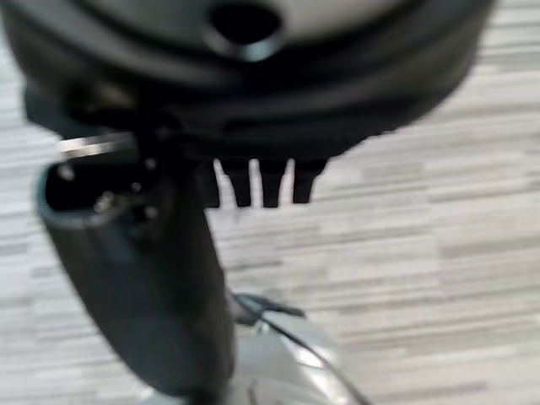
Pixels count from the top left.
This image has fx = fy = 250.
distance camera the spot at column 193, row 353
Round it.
0.08 m
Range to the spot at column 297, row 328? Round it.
0.44 m
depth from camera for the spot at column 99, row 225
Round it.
0.06 m
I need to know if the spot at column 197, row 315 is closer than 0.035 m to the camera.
No
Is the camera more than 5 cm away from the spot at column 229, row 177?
Yes
